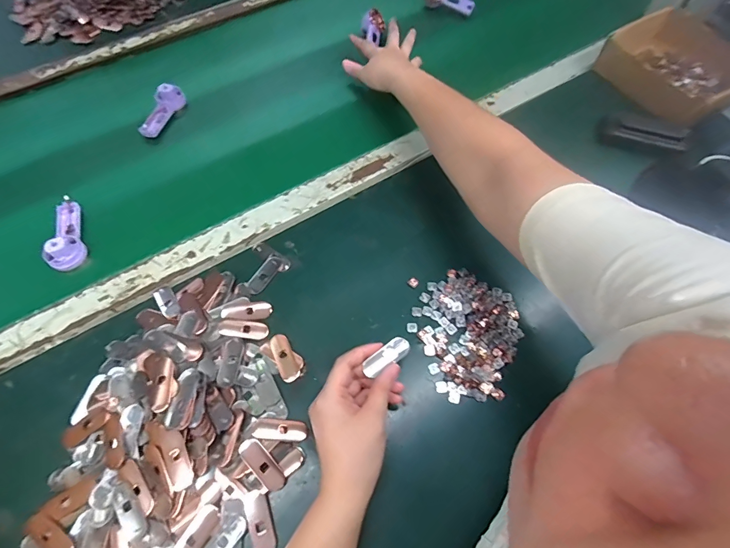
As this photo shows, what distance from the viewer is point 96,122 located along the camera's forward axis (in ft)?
2.036

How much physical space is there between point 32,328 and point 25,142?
13.34 inches

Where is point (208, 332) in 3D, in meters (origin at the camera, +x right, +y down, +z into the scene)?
(-0.163, 0.061, 0.405)

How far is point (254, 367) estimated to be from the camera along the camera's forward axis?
0.392m

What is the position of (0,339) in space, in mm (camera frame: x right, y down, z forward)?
(-379, 68, 403)

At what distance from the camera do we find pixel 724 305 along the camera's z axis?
0.189m

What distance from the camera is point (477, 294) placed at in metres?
0.428

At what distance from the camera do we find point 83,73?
0.616m

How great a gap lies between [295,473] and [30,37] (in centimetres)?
80.4

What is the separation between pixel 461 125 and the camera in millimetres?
401

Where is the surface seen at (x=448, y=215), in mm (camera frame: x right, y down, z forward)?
(103, -72, 479)

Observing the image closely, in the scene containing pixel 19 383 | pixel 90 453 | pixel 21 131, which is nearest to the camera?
pixel 90 453

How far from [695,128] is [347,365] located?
52.8 cm

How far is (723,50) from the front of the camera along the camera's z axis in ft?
1.827

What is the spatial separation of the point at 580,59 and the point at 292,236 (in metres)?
0.532

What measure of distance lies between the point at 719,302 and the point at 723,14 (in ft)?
2.201

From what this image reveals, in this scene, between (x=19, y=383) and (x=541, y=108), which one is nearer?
(x=19, y=383)

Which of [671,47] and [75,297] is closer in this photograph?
[75,297]

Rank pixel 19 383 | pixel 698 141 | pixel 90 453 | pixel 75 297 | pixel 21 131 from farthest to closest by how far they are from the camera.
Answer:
1. pixel 21 131
2. pixel 698 141
3. pixel 75 297
4. pixel 19 383
5. pixel 90 453

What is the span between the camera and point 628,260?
24.3 centimetres

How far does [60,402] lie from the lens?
0.382 m

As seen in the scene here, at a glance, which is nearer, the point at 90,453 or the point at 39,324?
the point at 90,453

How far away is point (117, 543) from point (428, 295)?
0.357m
